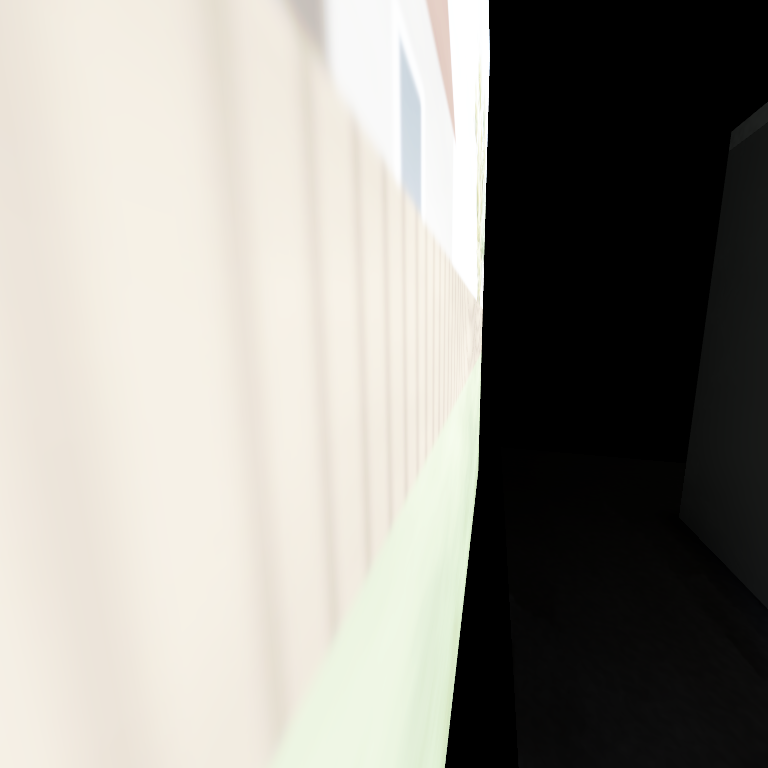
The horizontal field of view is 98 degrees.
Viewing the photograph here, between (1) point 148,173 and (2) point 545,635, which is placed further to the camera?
(2) point 545,635

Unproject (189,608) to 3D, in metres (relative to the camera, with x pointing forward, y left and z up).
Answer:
(0.149, 0.087, -0.101)

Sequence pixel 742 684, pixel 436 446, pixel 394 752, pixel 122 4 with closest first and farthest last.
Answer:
1. pixel 122 4
2. pixel 394 752
3. pixel 436 446
4. pixel 742 684

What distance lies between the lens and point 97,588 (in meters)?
0.113

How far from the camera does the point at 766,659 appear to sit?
1.555m

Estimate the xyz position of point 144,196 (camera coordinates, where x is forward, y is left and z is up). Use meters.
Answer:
(0.124, 0.090, 0.070)

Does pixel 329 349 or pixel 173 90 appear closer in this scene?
pixel 173 90

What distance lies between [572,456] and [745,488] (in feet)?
6.647

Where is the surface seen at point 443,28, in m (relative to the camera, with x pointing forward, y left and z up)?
(0.720, -0.130, 0.774)

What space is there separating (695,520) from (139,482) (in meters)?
3.511

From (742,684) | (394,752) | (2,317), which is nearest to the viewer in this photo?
(2,317)

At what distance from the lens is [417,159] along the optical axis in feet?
1.745

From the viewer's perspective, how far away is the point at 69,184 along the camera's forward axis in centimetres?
10.2

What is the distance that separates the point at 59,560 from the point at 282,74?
0.863 feet

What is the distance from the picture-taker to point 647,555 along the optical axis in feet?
7.445

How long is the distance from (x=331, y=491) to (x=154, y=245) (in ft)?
0.701

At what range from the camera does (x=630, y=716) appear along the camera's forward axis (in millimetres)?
1340

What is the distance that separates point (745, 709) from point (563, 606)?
2.295ft

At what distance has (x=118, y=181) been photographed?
115 millimetres

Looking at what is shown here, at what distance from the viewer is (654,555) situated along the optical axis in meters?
2.268

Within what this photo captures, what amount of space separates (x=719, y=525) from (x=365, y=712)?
2.971m

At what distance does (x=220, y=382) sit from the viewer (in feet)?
0.530

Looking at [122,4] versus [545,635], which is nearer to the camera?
[122,4]
